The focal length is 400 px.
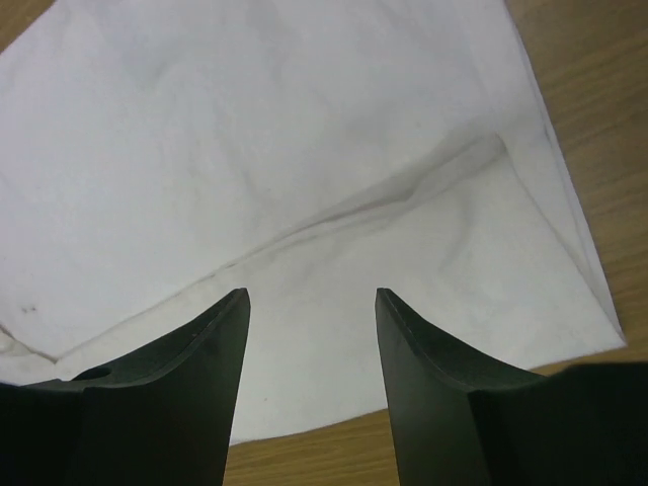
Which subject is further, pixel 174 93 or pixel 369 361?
pixel 369 361

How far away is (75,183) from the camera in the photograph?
0.295 meters

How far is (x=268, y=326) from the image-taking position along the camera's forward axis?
29.8 cm

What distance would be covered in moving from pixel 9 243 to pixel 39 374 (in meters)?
0.125

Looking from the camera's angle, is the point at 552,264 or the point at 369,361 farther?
the point at 369,361

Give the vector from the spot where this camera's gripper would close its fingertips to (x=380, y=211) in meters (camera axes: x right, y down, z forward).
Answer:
(0.039, -0.041, 0.098)

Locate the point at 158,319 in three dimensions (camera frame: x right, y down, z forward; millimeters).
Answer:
(-136, 60, 320)

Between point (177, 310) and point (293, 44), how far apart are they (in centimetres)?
21.2

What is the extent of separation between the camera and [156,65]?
248 mm

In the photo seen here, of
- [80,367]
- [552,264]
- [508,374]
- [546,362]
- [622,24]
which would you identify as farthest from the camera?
[80,367]

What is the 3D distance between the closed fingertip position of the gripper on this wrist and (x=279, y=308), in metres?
0.146

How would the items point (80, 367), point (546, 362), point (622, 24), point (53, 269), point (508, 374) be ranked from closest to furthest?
point (508, 374) → point (622, 24) → point (546, 362) → point (53, 269) → point (80, 367)

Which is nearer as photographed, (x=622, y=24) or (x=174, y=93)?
(x=622, y=24)

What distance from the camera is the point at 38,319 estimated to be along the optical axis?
352 millimetres

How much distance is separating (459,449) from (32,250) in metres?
0.376

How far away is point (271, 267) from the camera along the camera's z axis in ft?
0.918

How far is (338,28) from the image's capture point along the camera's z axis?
0.709ft

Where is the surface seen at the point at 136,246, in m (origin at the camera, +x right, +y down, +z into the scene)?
(-0.146, 0.001, 0.302)

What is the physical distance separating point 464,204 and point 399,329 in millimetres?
152

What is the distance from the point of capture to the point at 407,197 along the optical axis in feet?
0.787

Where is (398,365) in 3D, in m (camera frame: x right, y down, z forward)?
(0.019, 0.032, 0.105)

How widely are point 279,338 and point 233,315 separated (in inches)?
7.18

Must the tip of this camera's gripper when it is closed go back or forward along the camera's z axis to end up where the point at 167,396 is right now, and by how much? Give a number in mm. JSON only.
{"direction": "back", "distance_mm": 74}

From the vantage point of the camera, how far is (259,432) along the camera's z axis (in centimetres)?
33.8

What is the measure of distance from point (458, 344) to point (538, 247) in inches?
6.69

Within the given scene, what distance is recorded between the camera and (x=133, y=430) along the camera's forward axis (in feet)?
0.202

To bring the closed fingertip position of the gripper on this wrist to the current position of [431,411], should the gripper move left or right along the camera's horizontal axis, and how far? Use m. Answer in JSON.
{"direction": "right", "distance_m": 0.025}
